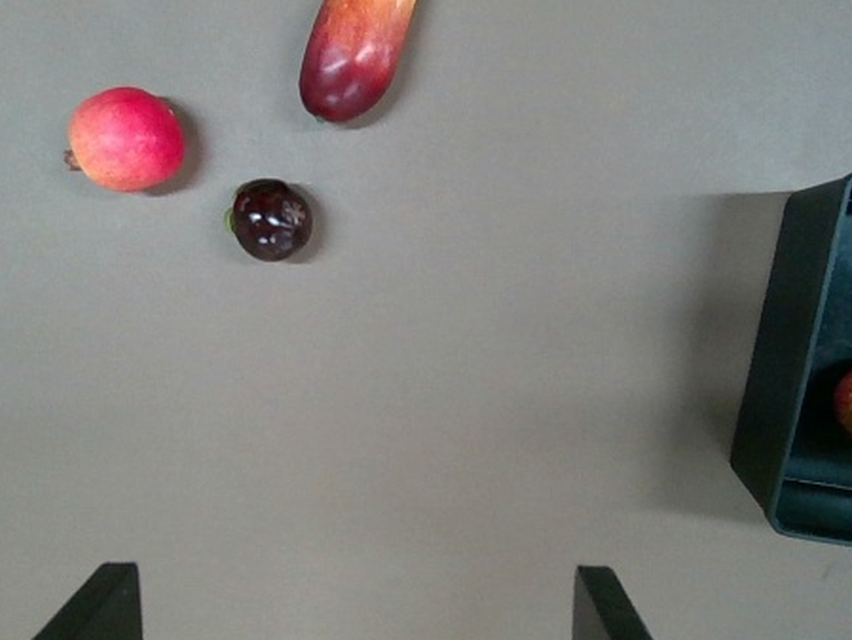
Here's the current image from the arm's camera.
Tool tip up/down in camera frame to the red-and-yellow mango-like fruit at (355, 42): up
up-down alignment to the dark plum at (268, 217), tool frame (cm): 10.7 up
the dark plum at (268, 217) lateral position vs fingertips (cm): 8.7 left
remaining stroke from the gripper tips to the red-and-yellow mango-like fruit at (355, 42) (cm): 35.8
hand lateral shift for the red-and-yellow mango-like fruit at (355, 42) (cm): 2.2 left
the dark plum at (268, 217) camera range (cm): 53.1
